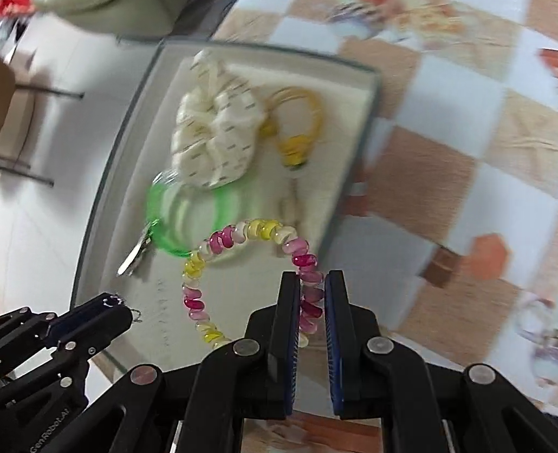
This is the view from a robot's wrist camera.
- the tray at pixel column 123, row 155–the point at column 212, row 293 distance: 15.3 cm
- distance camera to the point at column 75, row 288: 28.4 cm
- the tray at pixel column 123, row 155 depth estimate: 28.5 cm
